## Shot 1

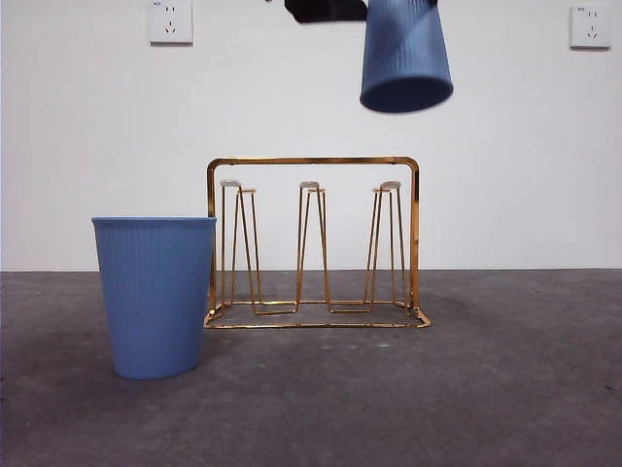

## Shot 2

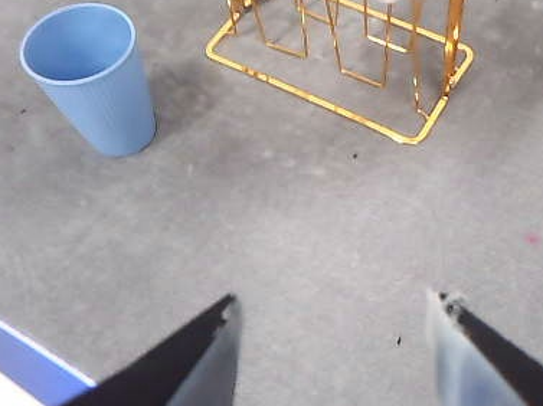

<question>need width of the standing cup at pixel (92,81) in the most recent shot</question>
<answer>About 8.0 centimetres.</answer>
